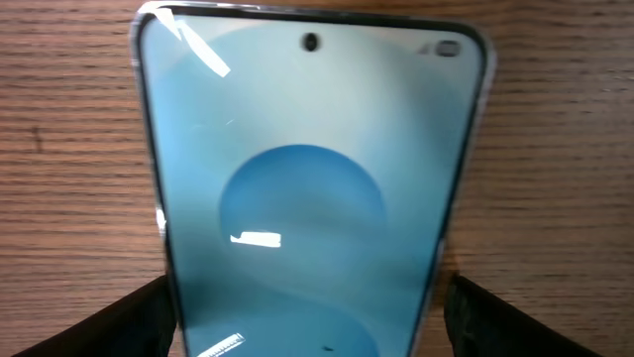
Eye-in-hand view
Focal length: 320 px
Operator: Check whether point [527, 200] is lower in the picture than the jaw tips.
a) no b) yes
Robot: a)
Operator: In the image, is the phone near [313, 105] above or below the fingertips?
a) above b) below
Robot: a)
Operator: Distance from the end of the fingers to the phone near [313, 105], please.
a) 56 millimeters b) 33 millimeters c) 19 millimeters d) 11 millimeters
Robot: a)
